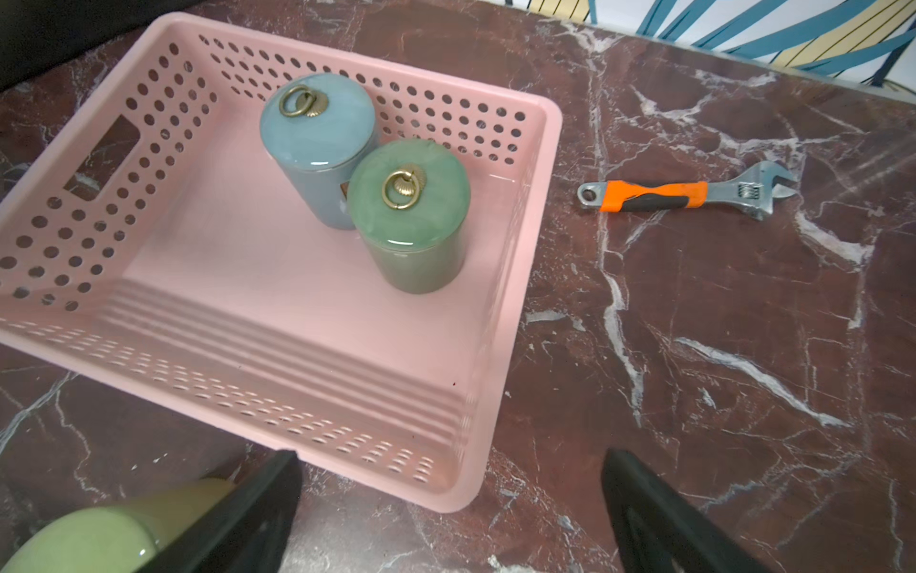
The axial distance from the jaws to the blue canister @ <319, 136> is 16.9 centimetres.
Lining my fingers up with the blue canister @ <319, 136> takes a sideways move of 8.9 centimetres to the left.
The forward offset of the green canister @ <408, 197> from the gripper's fingertips along the gripper's axis is 13.4 centimetres.
